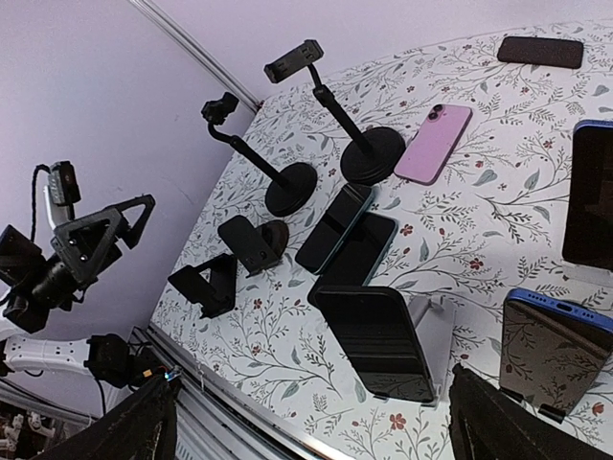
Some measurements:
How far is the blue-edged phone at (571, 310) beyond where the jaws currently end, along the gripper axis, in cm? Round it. 3
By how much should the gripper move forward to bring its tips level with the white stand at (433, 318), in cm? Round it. 18
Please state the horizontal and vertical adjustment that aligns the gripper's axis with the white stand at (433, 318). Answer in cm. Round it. right: 13; down: 13
